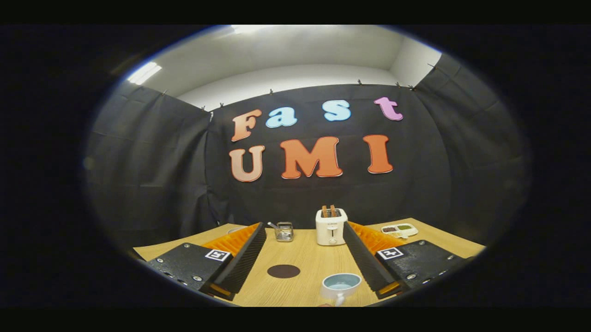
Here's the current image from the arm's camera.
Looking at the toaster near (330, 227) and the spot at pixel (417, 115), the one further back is the spot at pixel (417, 115).
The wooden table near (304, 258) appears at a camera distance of 51cm.
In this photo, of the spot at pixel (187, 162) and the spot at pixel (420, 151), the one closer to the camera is the spot at pixel (420, 151).
